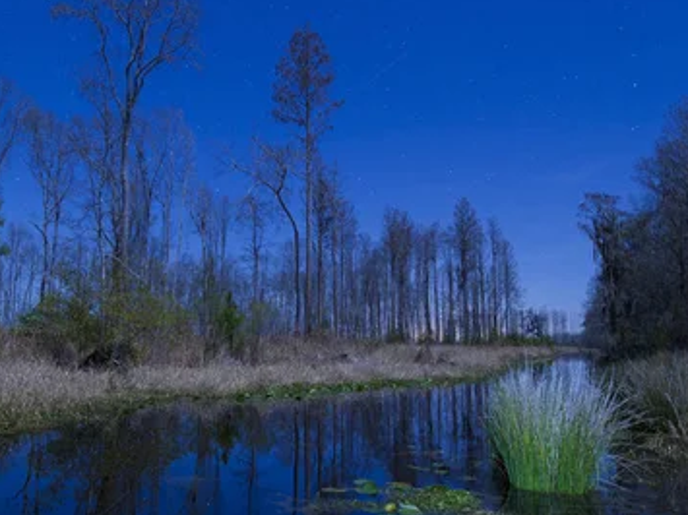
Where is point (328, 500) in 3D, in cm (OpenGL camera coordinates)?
(-20, -245, -622)

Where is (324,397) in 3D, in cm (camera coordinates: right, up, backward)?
(-60, -364, -1578)

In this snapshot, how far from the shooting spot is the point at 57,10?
57.4 feet

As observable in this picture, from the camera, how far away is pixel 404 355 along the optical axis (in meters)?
29.7

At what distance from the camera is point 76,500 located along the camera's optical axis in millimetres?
5399

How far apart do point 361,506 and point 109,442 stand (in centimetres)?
396

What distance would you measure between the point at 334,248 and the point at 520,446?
34.2 metres

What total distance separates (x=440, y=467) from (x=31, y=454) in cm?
519

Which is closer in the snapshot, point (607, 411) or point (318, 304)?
point (607, 411)

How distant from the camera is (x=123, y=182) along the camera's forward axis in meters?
17.8

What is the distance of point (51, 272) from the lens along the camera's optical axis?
14.6 metres

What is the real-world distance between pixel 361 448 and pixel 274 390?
269 inches

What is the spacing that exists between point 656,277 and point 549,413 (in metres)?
31.5

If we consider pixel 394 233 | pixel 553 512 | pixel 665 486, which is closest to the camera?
pixel 553 512

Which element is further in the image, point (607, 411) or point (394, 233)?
point (394, 233)

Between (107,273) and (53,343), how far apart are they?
88.6 inches

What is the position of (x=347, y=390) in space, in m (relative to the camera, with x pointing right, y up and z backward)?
(0.01, -3.90, -18.00)

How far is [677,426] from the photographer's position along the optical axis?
10579 millimetres

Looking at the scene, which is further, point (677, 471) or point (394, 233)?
point (394, 233)

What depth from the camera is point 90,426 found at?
355 inches

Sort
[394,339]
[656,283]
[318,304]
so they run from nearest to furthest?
[318,304], [656,283], [394,339]

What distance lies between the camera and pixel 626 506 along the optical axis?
20.6 ft

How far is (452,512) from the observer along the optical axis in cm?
587
